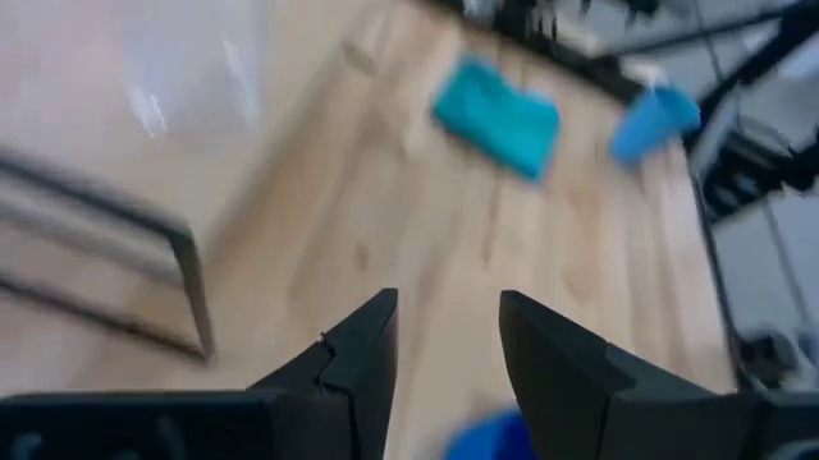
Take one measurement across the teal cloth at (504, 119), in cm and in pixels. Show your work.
Actual size ≈ 16.4 cm
Edge pixels: (447, 84), (553, 149)
Apparent size = √((553 − 447)² + (149 − 84)²) = 124 px
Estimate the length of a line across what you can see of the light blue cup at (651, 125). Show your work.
Actual size ≈ 7.3 cm
Edge pixels: (636, 99), (663, 144)
Apparent size = √((663 − 636)² + (144 − 99)²) = 52 px
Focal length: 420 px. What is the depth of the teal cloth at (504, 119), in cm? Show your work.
Depth = focal length × actual size ÷ apparent size = 420 × 16.4 ÷ 124 = 55.5 cm
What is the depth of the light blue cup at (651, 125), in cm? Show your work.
Depth = focal length × actual size ÷ apparent size = 420 × 7.3 ÷ 52 = 59.0 cm
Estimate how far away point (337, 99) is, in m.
0.479
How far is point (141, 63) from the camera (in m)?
0.230
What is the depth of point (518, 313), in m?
0.089
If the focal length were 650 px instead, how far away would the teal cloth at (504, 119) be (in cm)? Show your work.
Depth = focal length × actual size ÷ apparent size = 650 × 16.4 ÷ 124 = 86.0 cm
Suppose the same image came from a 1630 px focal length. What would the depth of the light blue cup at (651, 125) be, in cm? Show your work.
Depth = focal length × actual size ÷ apparent size = 1630 × 7.3 ÷ 52 = 228.8 cm
